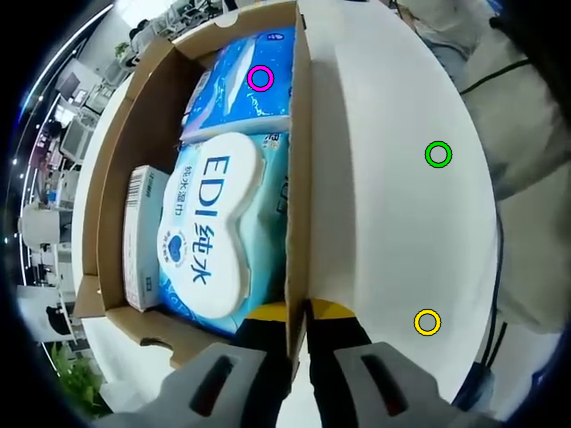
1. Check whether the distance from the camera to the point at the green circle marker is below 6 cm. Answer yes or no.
no
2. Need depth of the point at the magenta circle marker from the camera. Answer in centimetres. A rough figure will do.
about 11 cm
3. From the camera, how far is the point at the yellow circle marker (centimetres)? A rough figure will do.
about 11 cm
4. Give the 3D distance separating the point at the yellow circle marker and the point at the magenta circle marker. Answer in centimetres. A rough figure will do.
about 23 cm
